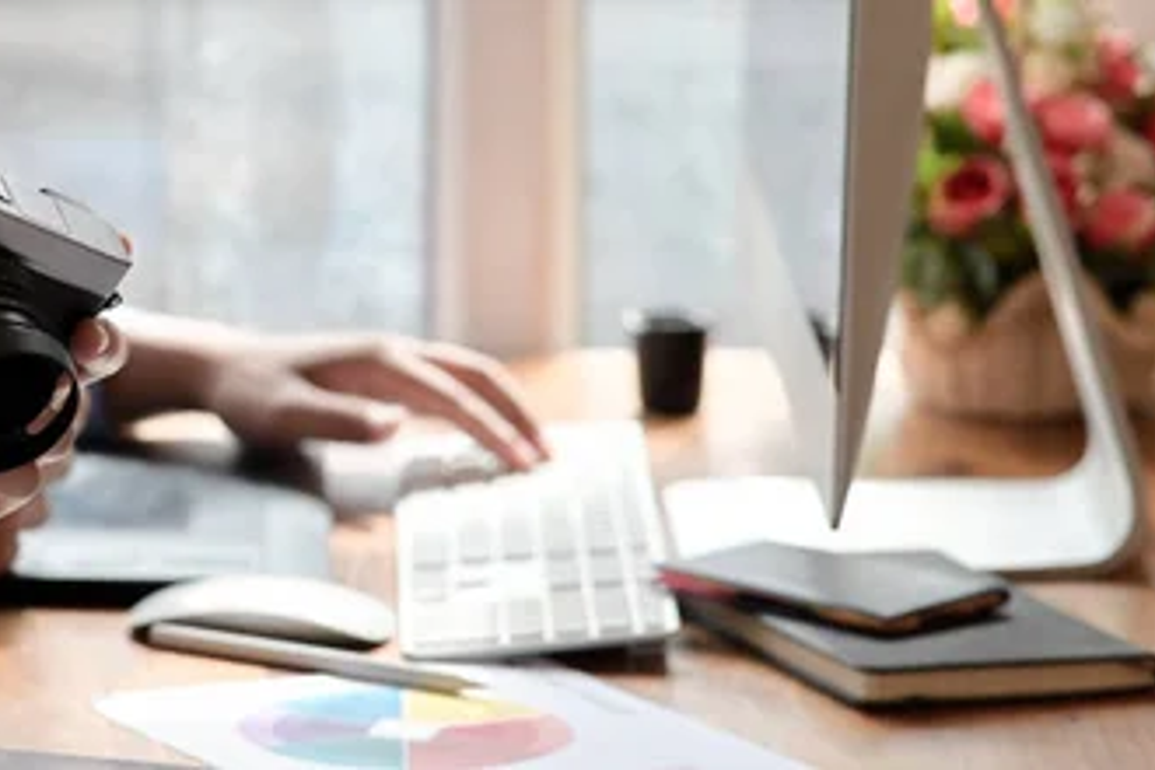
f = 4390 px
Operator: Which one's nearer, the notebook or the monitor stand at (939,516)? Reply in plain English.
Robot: I'd say the notebook.
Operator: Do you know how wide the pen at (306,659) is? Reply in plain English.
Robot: 0.01 meters wide.
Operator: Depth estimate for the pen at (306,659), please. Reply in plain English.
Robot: 1.67 meters.
